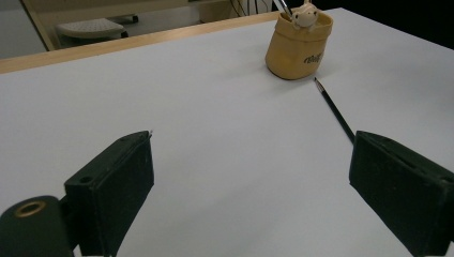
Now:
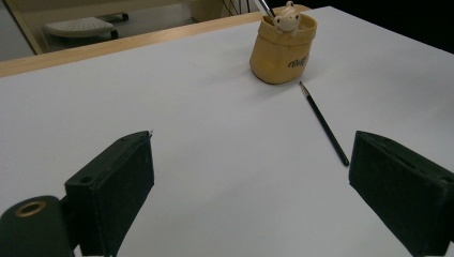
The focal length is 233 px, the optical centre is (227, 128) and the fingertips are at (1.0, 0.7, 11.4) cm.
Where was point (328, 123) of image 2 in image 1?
[344, 118]
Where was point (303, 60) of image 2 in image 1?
[318, 56]
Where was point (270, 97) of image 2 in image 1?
[285, 93]
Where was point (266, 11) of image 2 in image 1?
[283, 8]
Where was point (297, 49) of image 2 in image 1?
[313, 45]
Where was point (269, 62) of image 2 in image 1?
[285, 58]
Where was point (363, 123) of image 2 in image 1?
[378, 118]
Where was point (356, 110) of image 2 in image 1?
[371, 106]
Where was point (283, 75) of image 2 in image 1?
[298, 71]
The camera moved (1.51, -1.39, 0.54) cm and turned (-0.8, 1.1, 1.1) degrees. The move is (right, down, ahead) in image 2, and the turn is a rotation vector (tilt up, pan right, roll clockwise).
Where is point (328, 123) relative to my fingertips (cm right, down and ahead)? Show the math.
In image 1: (344, 118)
Lens distortion: small
With the camera's turn undone = (344, 118) rotated by (0.8, -1.1, -1.1) degrees = (338, 113)
Parallax in x = 338 - 328 = 10 px
Pixels from centre = 338 - 227 = 111 px
Depth = (focal length * move right - pixels from centre * move ahead) / parallax = (233 * 1.51 - 111 * 0.54) / 10 = (351.83 - 59.94) / 10 = 291.89 / 10 = 29.2 cm
Right of the camera = (x - centre x) * depth / focal length = (328 - 227) * 29.2 / 233 = 12.7 cm
Down from the camera = (y - centre y) * depth / focal length = (123 - 128) * 29.2 / 233 = -0.6 cm
Offset = (right, down, depth) - fingertips = (12.7, -0.6, 29.2) - (1.0, 0.7, 11.4) = (11.7, -1.3, 17.8) cm
Between the fingers? no
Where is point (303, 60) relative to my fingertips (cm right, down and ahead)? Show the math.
In image 1: (318, 56)
Lens distortion: small
With the camera's turn undone = (318, 56) rotated by (0.8, -1.1, -1.1) degrees = (312, 51)
Parallax in x = 312 - 303 = 9 px, too small to triangulate
Depth ~ 32.3 cm
Right of the camera = (x - centre x) * depth / focal length = (303 - 227) * 32.3 / 233 = 10.5 cm
Down from the camera = (y - centre y) * depth / focal length = (60 - 128) * 32.3 / 233 = -9.4 cm
Offset = (right, down, depth) - fingertips = (10.5, -9.4, 32.3) - (1.0, 0.7, 11.4) = (9.5, -10.1, 20.9) cm
Between the fingers? no
